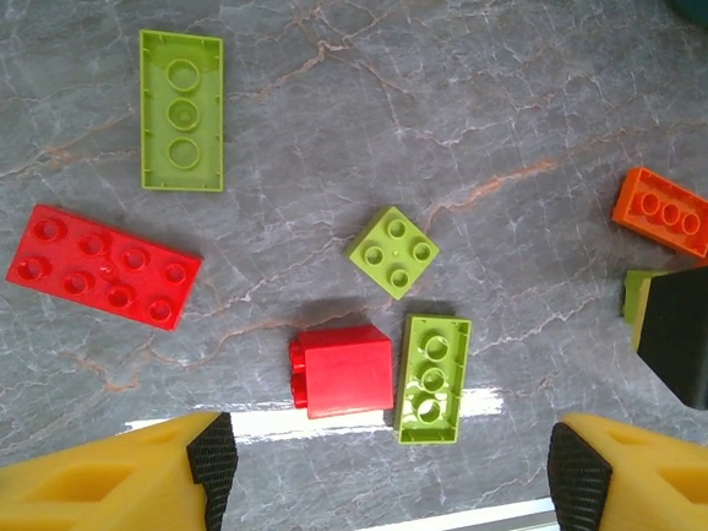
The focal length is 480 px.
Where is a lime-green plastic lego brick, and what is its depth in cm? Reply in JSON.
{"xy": [180, 71], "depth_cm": 20.0}
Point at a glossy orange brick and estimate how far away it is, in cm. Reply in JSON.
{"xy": [654, 206], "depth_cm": 27.0}
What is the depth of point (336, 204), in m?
0.232
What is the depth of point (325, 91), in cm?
22.6
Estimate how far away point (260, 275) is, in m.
0.225
